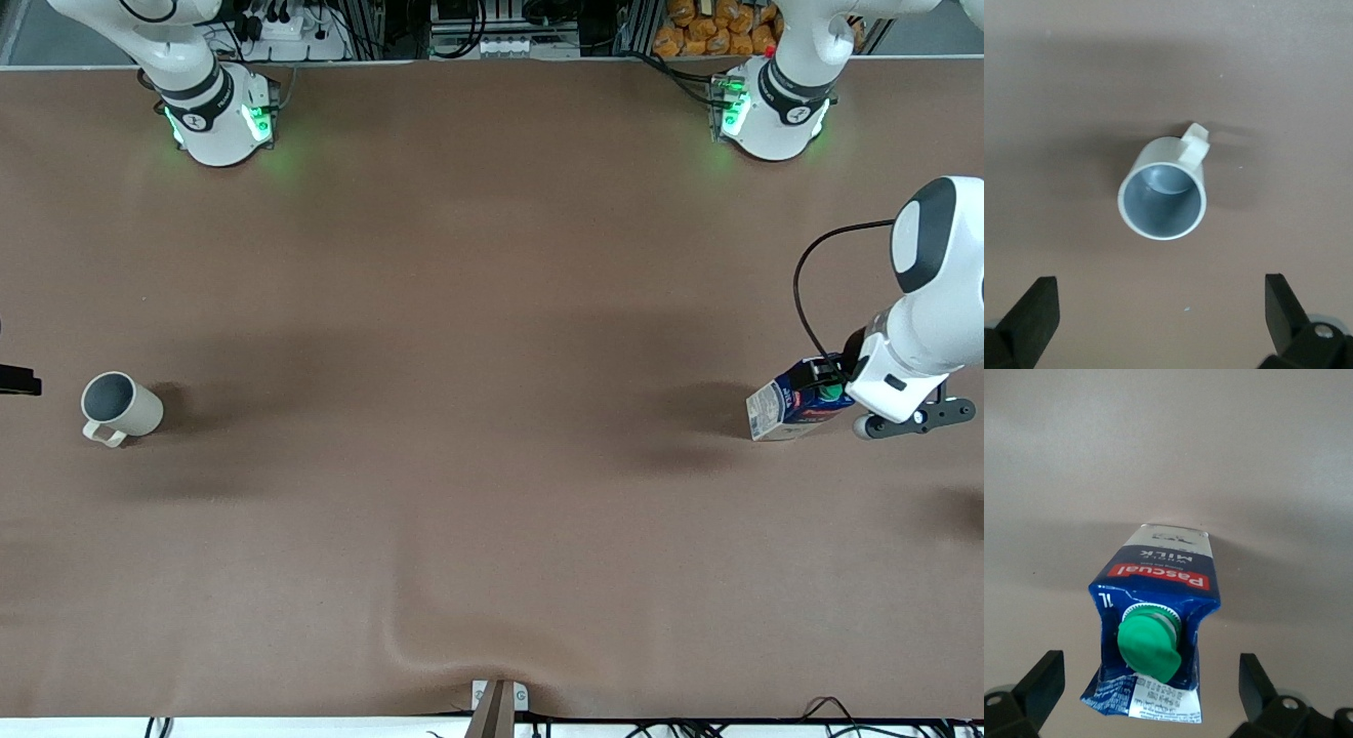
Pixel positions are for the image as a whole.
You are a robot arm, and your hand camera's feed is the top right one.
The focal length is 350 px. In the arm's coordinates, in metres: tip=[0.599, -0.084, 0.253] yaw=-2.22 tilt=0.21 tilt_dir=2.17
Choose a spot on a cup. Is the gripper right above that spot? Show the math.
Cup: pixel (1163, 197)
Going straight down, the gripper lands at: (1186, 151)
Gap right in the image: about -0.033 m
Gap up in the image: about -0.082 m
Image right, in the arm's axes = (cos(yaw), sin(yaw)) = (cos(-2.22), sin(-2.22)) = (-0.605, -0.797)
Image up, in the arm's axes = (-sin(yaw), cos(yaw)) = (0.797, -0.605)
Move = gap right * image right + gap up * image up = -0.033 * (-0.605, -0.797) + (-0.082) * (0.797, -0.605) = (-0.045, 0.076) m
Goal = tip + move = (0.599, -0.084) + (-0.045, 0.076) = (0.554, -0.008) m
Length of the move = sqrt((-0.045)^2 + 0.076^2) = 0.088 m
Lined up (within 0.02 m)? 0.088 >= 0.02, so no
